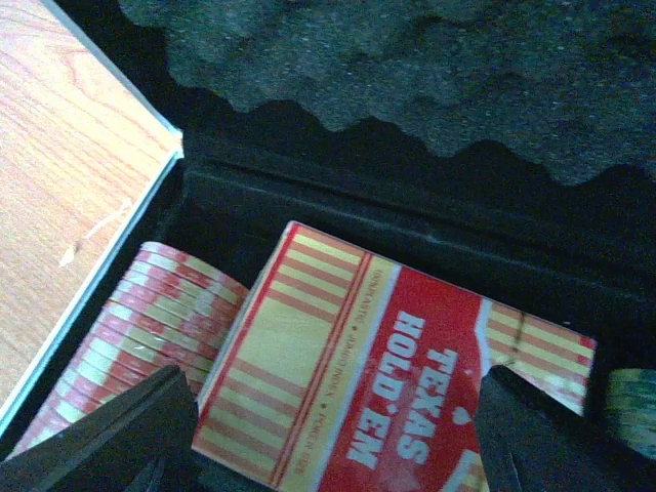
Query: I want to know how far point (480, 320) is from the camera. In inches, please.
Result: Approx. 4.2in.
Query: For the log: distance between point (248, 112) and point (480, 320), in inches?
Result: Approx. 3.8in.
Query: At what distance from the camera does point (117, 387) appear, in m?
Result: Approx. 0.101m.
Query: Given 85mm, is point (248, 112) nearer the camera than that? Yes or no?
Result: No.
